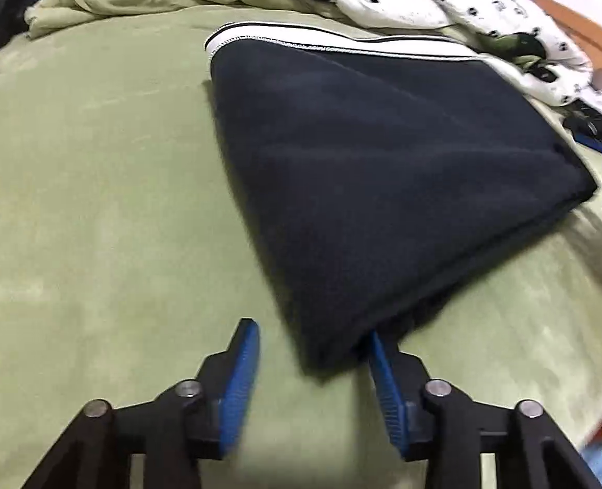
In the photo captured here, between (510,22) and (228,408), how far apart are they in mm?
918

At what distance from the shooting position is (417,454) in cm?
6.2

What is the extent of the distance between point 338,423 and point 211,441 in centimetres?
6.5

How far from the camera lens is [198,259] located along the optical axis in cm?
15.0

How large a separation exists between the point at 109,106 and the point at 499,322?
34.1cm

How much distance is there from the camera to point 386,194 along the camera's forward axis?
0.14 m

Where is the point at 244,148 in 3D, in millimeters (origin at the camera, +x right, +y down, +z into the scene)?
(-32, -54, 174)

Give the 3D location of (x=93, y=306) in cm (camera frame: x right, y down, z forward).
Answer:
(-9.6, 2.8, 12.3)

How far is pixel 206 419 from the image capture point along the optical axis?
0.224 feet

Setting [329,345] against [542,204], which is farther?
[542,204]

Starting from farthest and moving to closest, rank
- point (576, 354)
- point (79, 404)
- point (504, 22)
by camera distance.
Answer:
point (504, 22), point (576, 354), point (79, 404)

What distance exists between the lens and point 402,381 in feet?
0.27

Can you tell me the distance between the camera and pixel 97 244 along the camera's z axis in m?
0.14

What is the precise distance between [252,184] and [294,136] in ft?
0.12

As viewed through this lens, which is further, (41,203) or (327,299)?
(41,203)

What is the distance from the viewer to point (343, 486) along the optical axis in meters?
0.09

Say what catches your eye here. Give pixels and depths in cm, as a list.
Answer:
- bed [57,196]: 15.9 cm
- pants [385,176]: 15.1 cm

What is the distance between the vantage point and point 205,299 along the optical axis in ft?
0.45
